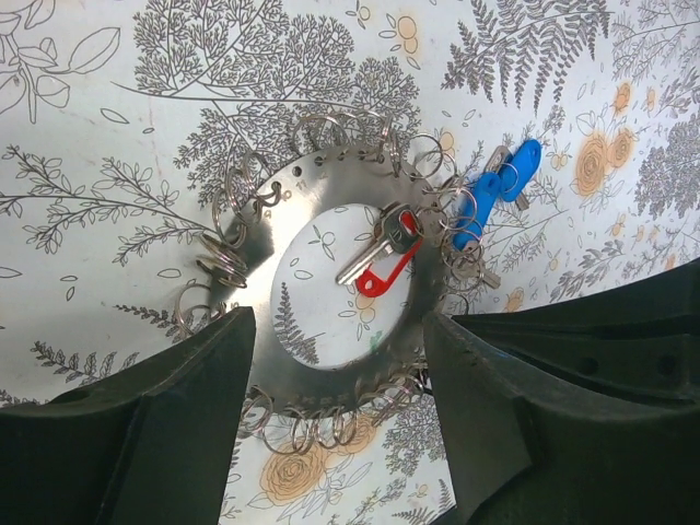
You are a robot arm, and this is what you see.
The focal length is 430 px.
Query: I need to know if the spot at (184, 443) is closer than 38 millimeters to the camera. (yes/no)
Result: No
Query: I need to know if the spot at (284, 235) is closer than 83 millimeters to the camera. (yes/no)
Result: No
Query: I need to know if the spot at (548, 195) is closer than 200 millimeters to the camera. (yes/no)
Result: No
Query: I need to know if the spot at (288, 459) is closer than 500 millimeters to the camera. (yes/no)
Result: Yes
Query: I need to know if the spot at (100, 203) is closer than 200 millimeters to the camera. (yes/no)
Result: Yes
Query: I need to know if the spot at (128, 334) is closer than 70 millimeters to the camera. (yes/no)
Result: No
